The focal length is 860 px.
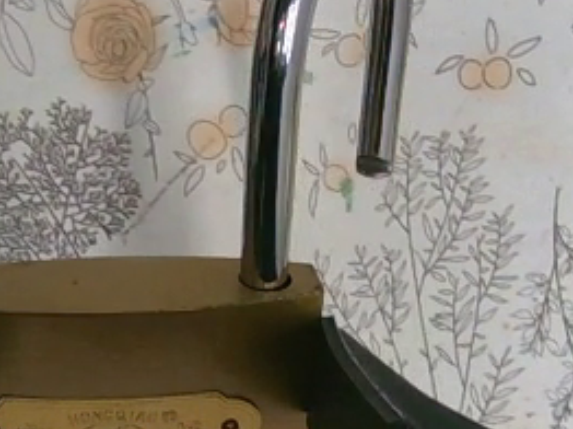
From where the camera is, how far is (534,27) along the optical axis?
0.920ft

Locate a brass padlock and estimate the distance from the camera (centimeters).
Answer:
[114, 412], 13.5 centimeters

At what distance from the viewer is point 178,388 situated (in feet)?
0.45

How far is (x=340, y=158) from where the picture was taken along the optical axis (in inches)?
10.80

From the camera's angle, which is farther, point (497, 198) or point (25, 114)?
point (497, 198)

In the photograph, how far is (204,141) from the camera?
0.27 metres

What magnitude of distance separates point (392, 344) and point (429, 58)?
90 millimetres

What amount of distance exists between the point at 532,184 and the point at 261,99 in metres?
0.17

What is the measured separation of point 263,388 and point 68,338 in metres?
0.03

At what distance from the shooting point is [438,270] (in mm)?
281

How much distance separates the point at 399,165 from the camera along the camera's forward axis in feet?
0.91

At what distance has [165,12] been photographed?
0.26m

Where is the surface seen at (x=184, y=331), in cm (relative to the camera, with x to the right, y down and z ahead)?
(-1.6, 1.8, 13.2)

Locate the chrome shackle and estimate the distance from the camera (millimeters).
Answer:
(276, 82), 133 millimeters

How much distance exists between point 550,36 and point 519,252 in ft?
0.22

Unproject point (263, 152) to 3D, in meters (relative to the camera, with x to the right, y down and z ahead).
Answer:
(-0.004, -0.010, 0.135)

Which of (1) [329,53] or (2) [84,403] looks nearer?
(2) [84,403]

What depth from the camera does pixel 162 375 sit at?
0.13m
